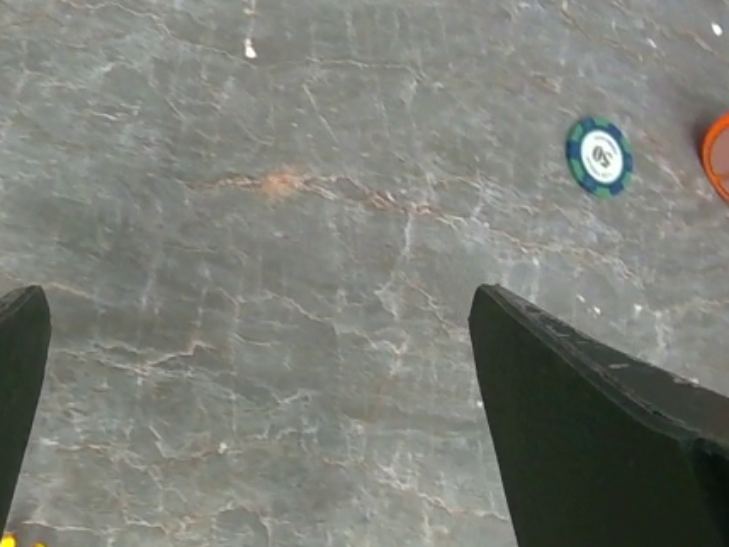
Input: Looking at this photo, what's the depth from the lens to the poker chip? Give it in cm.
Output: 36.0
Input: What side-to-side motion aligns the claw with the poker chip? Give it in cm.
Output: right 16.5
